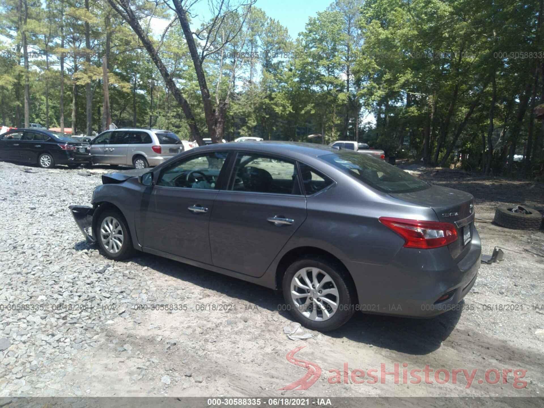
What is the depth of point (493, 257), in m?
5.777
